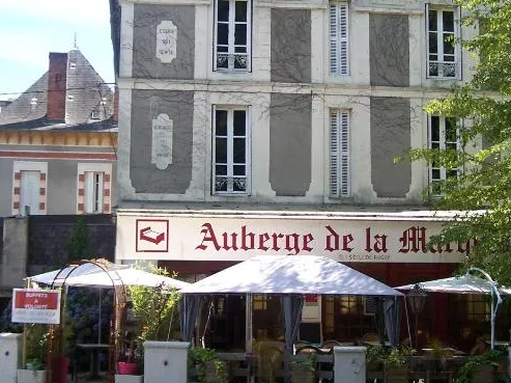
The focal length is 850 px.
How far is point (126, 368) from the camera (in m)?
13.703
